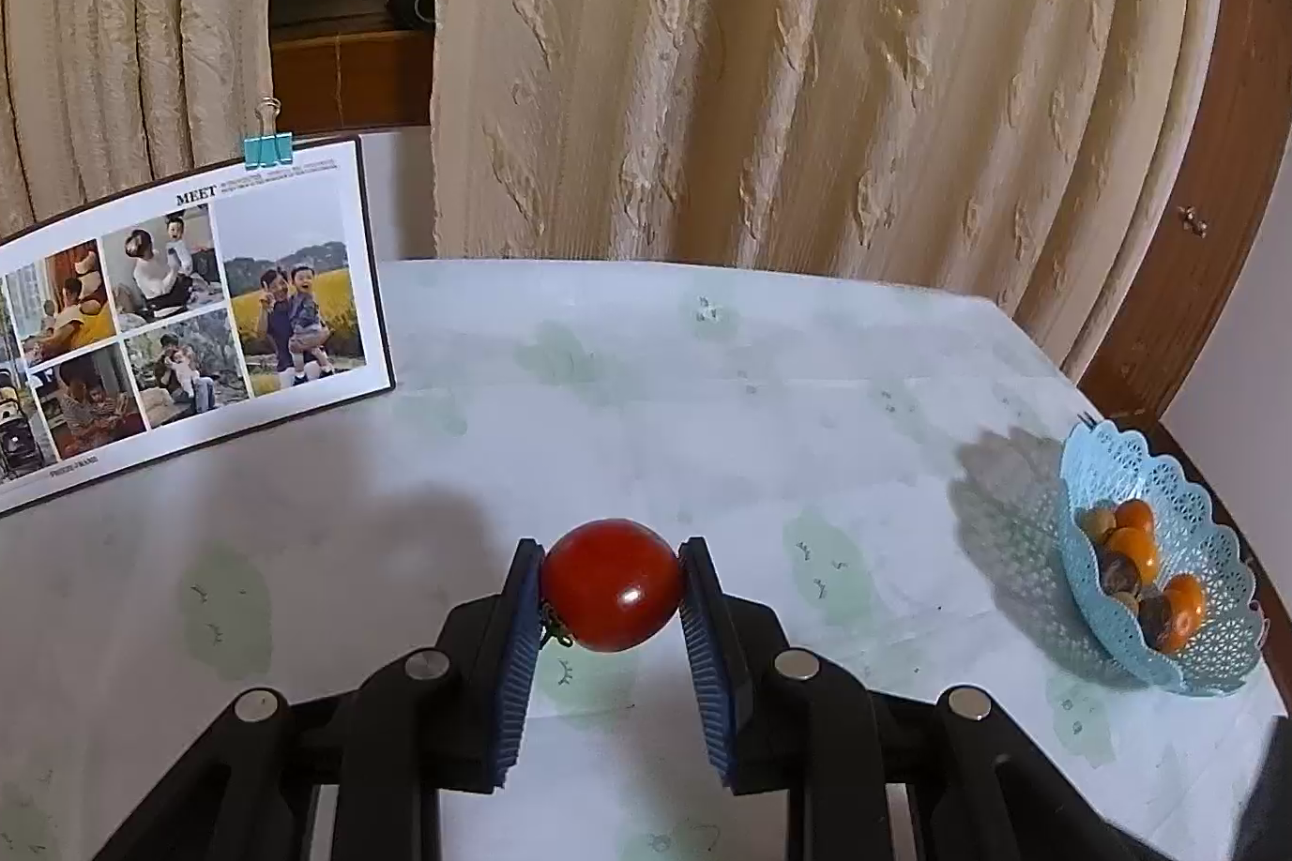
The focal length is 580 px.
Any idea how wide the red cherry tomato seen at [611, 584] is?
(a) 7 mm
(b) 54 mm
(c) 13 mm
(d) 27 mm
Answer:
d
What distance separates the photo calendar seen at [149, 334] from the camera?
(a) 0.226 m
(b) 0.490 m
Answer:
a
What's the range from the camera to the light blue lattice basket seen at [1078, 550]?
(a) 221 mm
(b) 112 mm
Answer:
a
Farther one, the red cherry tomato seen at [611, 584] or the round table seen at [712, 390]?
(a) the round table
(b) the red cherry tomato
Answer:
a
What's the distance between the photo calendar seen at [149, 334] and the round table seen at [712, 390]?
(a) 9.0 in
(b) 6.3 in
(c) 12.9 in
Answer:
c
